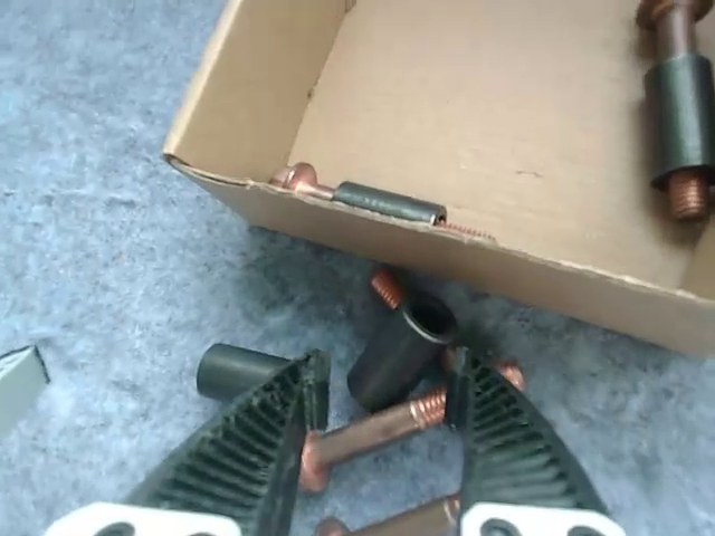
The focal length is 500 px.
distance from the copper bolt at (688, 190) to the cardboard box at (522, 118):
5 cm.
